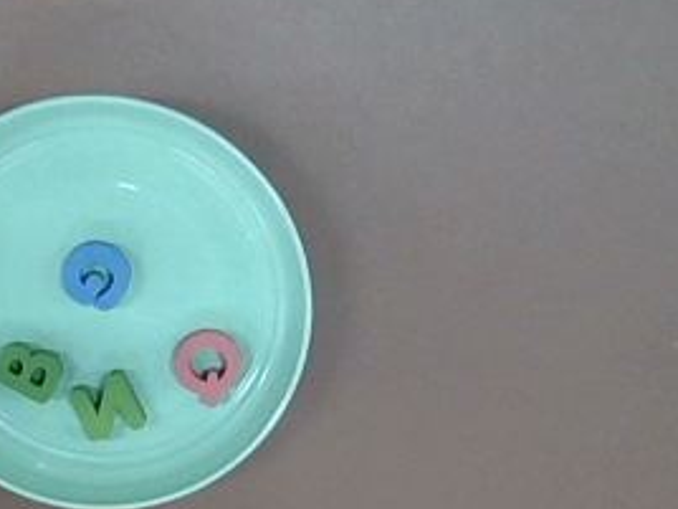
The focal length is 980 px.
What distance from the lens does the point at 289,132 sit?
467 millimetres

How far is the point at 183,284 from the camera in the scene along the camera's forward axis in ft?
1.54

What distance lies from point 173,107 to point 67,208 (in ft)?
0.23

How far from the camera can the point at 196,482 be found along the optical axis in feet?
1.53

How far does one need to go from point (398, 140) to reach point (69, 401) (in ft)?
0.67

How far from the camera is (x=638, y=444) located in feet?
1.70

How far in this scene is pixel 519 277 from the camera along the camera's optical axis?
1.623 feet

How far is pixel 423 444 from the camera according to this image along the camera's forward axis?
504 millimetres

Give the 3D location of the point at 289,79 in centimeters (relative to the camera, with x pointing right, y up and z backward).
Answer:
(-2.4, 7.9, -46.3)

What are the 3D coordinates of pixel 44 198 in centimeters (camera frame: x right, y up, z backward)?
(-13.8, 2.6, -45.4)

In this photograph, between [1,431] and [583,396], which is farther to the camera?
[583,396]

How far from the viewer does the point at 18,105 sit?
448 mm

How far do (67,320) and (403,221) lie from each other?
0.556ft

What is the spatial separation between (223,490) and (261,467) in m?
0.02

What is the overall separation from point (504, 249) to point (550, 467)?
0.12 meters

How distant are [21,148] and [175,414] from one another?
0.15 m

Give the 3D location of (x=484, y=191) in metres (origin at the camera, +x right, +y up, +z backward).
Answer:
(0.068, 0.029, -0.484)

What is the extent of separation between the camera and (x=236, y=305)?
1.556ft

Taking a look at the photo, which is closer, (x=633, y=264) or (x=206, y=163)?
(x=206, y=163)

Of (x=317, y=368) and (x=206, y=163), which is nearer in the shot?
(x=206, y=163)

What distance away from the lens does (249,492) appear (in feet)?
1.63
